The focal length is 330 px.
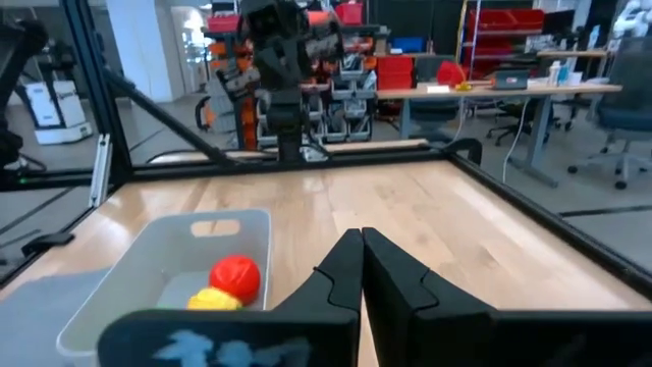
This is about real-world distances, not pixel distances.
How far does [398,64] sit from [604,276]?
2.245 metres

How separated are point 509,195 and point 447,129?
2943mm

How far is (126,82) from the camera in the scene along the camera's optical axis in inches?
25.11

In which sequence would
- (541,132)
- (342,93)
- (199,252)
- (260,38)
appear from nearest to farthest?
1. (199,252)
2. (260,38)
3. (342,93)
4. (541,132)

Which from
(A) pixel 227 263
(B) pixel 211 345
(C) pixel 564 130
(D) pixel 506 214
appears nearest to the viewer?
(B) pixel 211 345

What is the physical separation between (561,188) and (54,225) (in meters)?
3.747

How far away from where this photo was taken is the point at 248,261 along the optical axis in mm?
360

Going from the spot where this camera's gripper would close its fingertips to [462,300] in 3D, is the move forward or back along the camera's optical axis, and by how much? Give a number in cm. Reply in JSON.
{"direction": "back", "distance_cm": 4.8}

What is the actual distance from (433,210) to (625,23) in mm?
3363

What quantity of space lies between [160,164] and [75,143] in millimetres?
3643

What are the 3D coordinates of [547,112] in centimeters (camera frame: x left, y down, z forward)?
(-180.8, -59.9, 269.6)

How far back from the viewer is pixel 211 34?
2381mm

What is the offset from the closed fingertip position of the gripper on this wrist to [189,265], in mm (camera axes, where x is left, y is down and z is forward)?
(174, 77, 283)

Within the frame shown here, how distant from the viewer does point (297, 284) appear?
15.37 inches

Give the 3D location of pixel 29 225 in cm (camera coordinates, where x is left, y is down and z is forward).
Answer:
(209.0, 28.1, 229.2)

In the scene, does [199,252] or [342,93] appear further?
[342,93]

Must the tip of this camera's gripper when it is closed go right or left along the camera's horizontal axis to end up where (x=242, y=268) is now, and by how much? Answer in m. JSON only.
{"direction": "left", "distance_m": 0.100}

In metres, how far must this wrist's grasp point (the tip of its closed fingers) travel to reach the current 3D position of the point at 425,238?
0.389

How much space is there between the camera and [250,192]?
0.645 metres

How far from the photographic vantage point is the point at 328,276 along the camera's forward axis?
7.1 cm

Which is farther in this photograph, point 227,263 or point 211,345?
point 227,263

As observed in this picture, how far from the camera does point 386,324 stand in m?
0.074

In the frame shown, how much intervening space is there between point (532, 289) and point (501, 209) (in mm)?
197

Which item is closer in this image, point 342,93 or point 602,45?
point 342,93

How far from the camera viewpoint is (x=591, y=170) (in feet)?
9.328

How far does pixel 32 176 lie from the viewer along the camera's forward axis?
2.278ft

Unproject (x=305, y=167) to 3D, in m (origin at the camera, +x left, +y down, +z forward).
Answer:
(0.051, -0.040, 0.742)
